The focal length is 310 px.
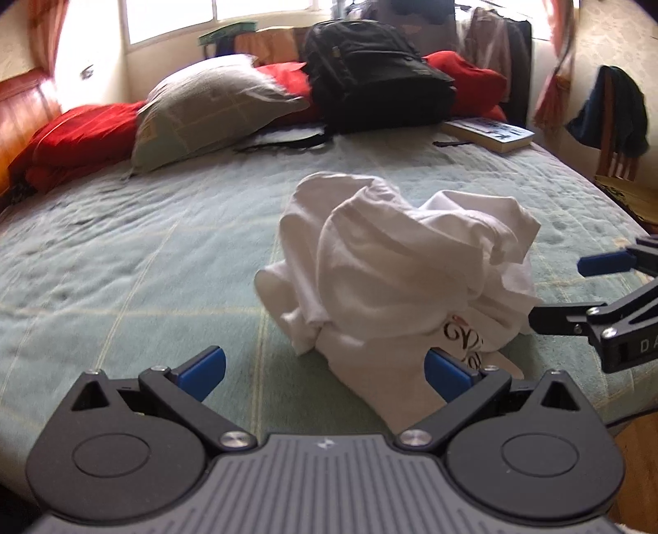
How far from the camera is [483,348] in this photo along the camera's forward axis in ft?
0.616

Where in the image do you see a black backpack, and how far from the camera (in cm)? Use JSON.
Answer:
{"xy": [378, 74], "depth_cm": 54.7}

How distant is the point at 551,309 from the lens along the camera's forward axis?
13.4 cm

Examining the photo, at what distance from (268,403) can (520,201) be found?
45.1 cm

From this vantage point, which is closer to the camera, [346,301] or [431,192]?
[346,301]

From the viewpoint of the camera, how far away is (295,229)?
0.738 ft

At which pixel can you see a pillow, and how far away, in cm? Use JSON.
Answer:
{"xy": [214, 107], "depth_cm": 60.3}

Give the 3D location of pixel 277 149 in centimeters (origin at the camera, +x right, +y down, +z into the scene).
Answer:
(-10.1, -26.4, 59.5)

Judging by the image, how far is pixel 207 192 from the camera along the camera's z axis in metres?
0.462

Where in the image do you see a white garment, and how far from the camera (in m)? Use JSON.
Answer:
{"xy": [403, 279], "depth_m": 0.165}

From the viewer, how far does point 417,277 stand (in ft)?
0.539

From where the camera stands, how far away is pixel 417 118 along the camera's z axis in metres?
0.665

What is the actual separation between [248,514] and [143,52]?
2886mm

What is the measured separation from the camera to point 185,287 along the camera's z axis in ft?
0.947

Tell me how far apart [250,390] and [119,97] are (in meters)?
2.621

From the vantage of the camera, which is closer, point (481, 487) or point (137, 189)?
point (481, 487)

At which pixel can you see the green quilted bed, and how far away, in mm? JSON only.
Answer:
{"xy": [136, 263], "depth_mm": 325}

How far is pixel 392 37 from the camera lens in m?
0.612

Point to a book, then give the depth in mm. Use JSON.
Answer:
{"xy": [490, 134], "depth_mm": 624}

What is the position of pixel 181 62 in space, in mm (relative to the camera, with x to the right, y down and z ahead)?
(-1149, -1701, 1791)

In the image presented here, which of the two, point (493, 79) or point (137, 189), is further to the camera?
point (493, 79)

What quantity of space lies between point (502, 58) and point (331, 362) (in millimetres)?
2067
